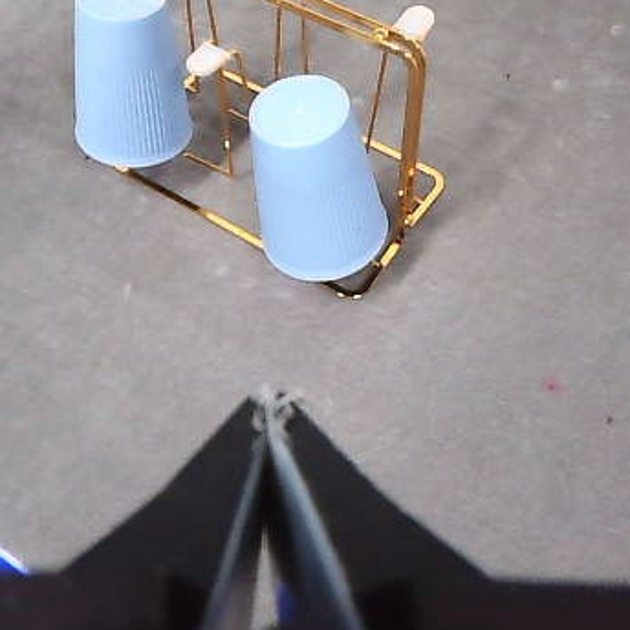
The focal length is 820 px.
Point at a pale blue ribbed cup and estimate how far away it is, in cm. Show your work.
Position in the image: (134, 121)
Opposite edges: (76, 70), (182, 70)
Size in the image = 182 − 76 = 106 px
True size ≈ 6.4 cm
Distance from the camera = focal length × true size ÷ size in the image = 820 × 6.4 ÷ 106 = 49.5 cm
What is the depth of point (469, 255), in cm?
55.9
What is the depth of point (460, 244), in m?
0.565
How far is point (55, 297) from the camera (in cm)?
55.4
